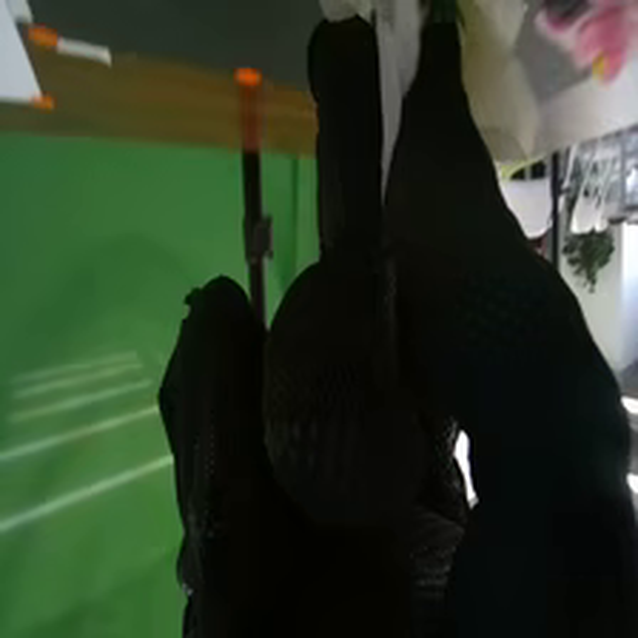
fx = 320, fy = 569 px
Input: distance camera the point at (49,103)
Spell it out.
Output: Twenty-four centimetres
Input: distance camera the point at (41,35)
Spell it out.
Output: Eighteen centimetres
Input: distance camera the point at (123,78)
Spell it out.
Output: Twenty-two centimetres
